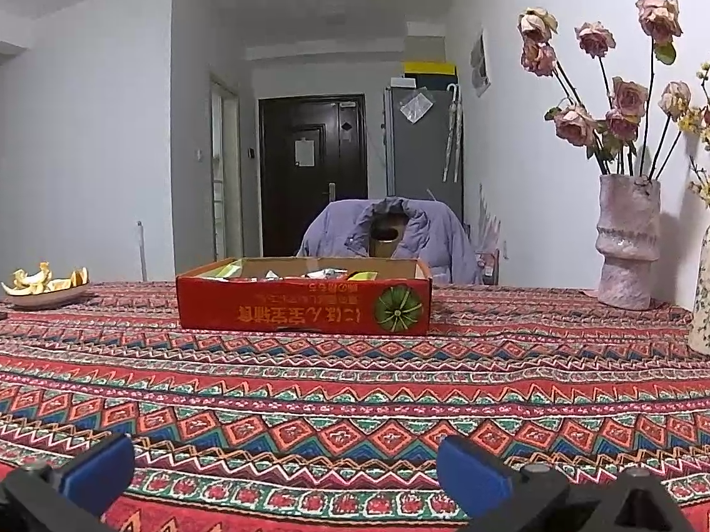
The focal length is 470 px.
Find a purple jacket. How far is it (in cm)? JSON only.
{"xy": [436, 240], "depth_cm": 141.8}
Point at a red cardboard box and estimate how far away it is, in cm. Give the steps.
Pixel: (246, 302)
Endpoints: (176, 294), (430, 297)
Apparent size = sqrt((430 - 176)^2 + (297 - 294)^2) = 254 px
Actual size ≈ 32.2 cm
Distance = focal length * actual size / apparent size = 470 * 32.2 / 254 = 59.6 cm
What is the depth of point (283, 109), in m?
4.744
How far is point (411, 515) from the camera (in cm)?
22.0
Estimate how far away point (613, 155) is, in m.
0.613
